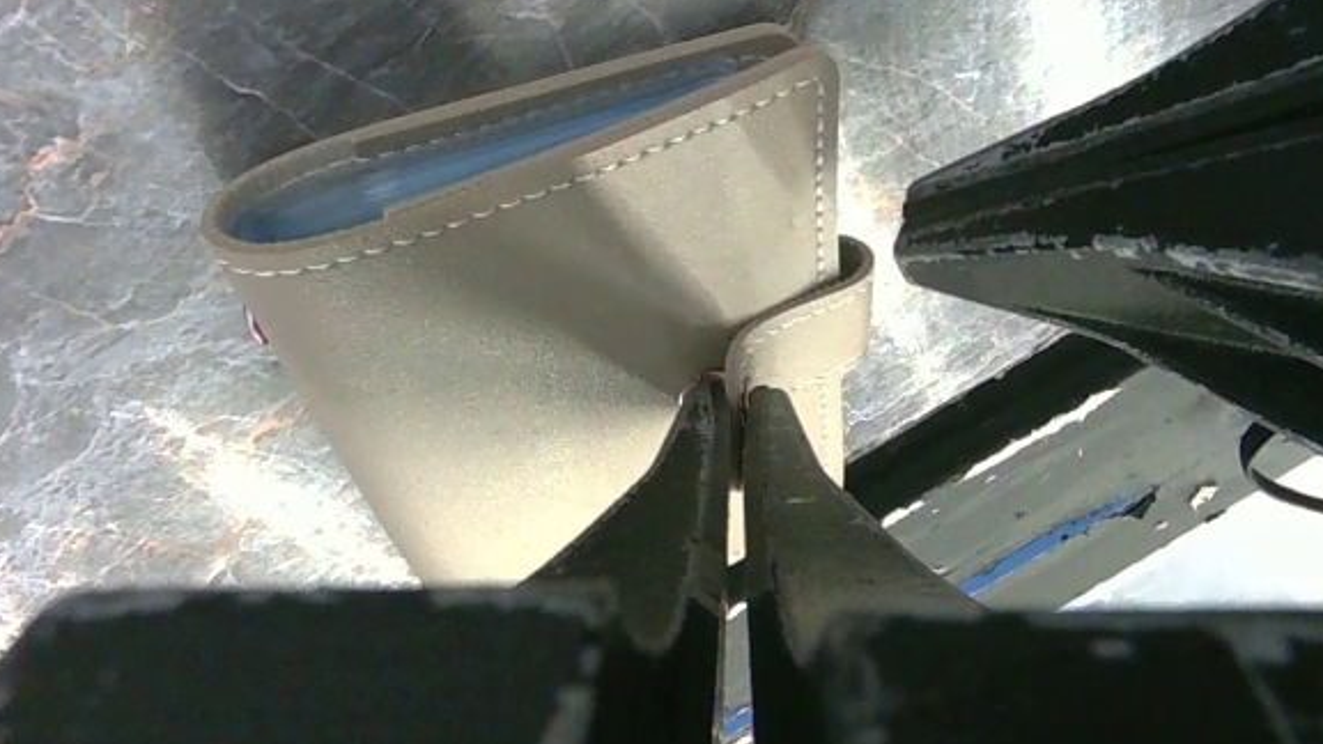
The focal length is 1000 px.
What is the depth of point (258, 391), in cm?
14.0
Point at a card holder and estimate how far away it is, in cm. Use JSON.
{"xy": [552, 246], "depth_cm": 11.9}
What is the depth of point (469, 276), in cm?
11.6
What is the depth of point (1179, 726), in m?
0.031
